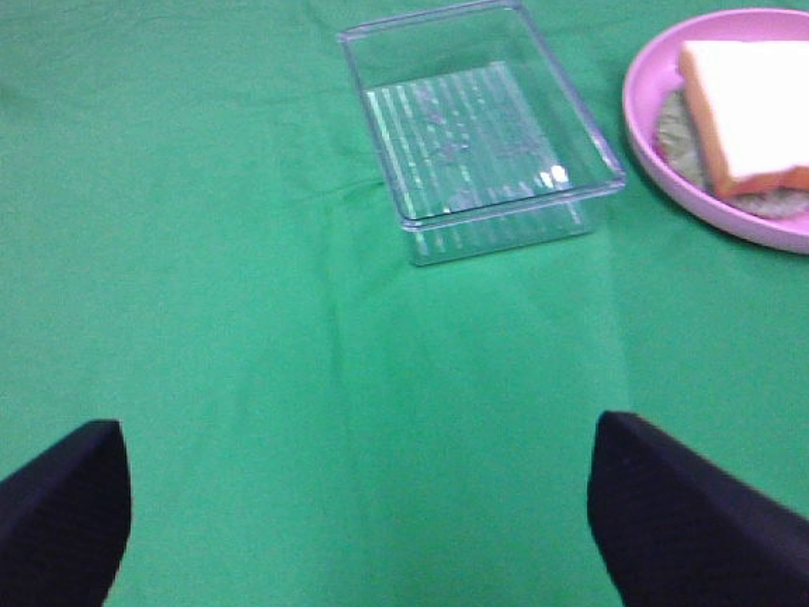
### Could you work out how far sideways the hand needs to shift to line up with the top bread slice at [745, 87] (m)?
right 0.247

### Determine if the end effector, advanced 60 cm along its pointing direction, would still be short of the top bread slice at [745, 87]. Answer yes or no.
No.

